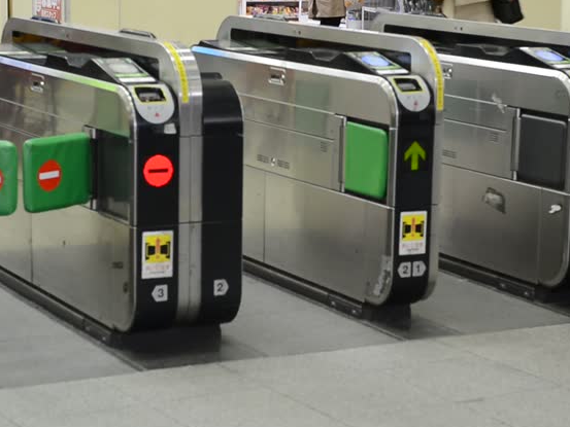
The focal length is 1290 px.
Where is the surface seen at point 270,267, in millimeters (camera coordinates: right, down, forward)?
(-72, 268, 6454)

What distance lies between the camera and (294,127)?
6.09 metres

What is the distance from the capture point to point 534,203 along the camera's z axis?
6.09 metres

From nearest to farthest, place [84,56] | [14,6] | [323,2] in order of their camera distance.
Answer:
1. [84,56]
2. [14,6]
3. [323,2]

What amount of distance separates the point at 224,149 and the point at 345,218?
93 cm

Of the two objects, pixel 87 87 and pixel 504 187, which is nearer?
pixel 87 87

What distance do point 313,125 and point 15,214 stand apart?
1.48 m

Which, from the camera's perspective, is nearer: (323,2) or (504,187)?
(504,187)

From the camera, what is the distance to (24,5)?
868 centimetres

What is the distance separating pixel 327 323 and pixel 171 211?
3.43 feet

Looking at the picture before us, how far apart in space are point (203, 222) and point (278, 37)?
6.16ft

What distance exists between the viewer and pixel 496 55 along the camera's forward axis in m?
6.30

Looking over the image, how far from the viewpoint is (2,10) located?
44.2 feet

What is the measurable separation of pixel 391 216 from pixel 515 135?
38.5 inches

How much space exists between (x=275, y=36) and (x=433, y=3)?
1.28m

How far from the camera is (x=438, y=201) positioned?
18.2 feet

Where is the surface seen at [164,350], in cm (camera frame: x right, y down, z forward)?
(-48, 55, 515)

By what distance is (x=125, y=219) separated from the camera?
5.05 metres

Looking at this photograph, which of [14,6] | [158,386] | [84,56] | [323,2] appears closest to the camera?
[158,386]

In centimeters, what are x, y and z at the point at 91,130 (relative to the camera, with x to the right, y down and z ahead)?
(-78, -33, 518)

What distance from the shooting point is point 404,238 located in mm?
5522

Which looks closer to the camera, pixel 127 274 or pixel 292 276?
pixel 127 274

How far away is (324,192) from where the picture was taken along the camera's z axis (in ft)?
19.4
